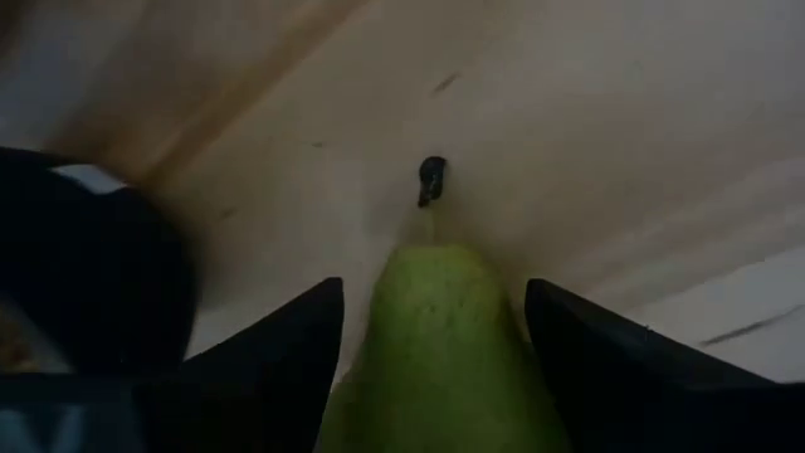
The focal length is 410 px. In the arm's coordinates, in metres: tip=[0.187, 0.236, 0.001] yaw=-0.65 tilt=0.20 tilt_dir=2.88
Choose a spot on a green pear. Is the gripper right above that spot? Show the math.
Green pear: at (440, 391)
Going straight down, the gripper lands at: (443, 301)
Offset right in the image ~ 0.001 m
Offset up in the image ~ -0.005 m
Image right, in the arm's axes = (cos(yaw), sin(yaw)) = (cos(-0.65), sin(-0.65)) = (0.796, -0.605)
Image up, in the arm's axes = (-sin(yaw), cos(yaw)) = (0.605, 0.796)
Move = offset right * image right + offset up * image up = 0.001 * (0.796, -0.605) + (-0.005) * (0.605, 0.796) = (-0.002, -0.005) m
Target = tip + move = (0.187, 0.236) + (-0.002, -0.005) = (0.185, 0.231) m
Distance to move = sqrt((-0.002)**2 + (-0.005)**2) = 0.005 m
Lined up (within 0.02 m)? 0.005 < 0.02, so yes
